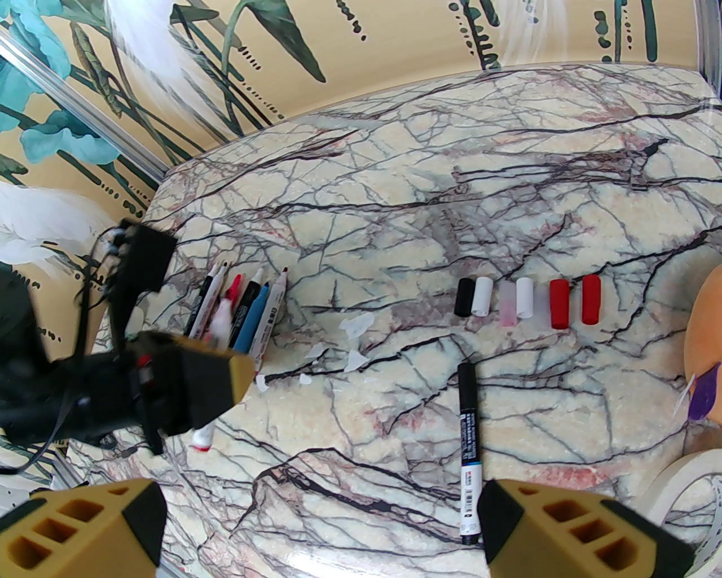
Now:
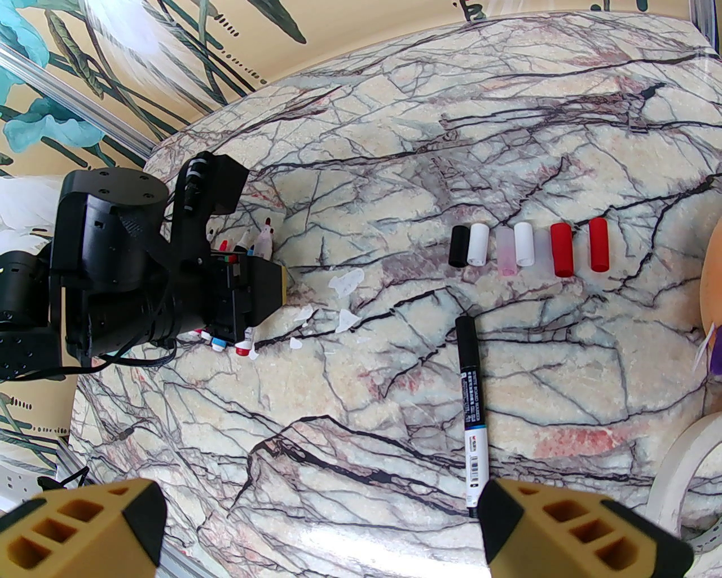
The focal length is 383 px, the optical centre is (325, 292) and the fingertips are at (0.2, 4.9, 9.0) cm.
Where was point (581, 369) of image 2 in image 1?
[571, 413]
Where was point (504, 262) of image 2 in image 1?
[505, 313]
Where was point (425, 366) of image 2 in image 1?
[427, 407]
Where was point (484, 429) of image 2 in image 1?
[479, 465]
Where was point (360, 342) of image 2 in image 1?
[367, 382]
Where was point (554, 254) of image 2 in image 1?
[552, 308]
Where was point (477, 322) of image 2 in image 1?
[477, 368]
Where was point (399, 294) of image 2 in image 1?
[406, 339]
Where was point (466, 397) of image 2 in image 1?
[464, 436]
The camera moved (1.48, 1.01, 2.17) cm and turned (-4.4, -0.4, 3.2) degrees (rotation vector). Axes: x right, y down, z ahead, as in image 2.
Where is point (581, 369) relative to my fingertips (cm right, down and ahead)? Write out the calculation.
Same point in image 1: (571, 413)
Lens distortion: small
With the camera's turn undone = (571, 413) rotated by (4.4, 0.4, -3.2) degrees = (575, 368)
Shift in x = 575 - 581 = -6 px, too small to triangulate
Depth by eye ~ 21.0 cm
Right of the camera ~ 17.6 cm
Down from the camera ~ 5.3 cm
From the fingertips = (right, down, depth) - fingertips = (17.6, 5.3, 21.0) - (0.2, 4.9, 9.0) = (17.4, 0.4, 12.0) cm
Between the fingers? no
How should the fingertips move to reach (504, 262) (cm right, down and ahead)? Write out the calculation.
Same point in image 1: (505, 313)
Lens distortion: too large to triangulate
Depth by eye ~ 26.1 cm
Right of the camera ~ 13.4 cm
Down from the camera ~ -2.3 cm
From the fingertips = (right, down, depth) - fingertips = (13.4, -2.3, 26.1) - (0.2, 4.9, 9.0) = (13.2, -7.2, 17.1) cm
Between the fingers? no
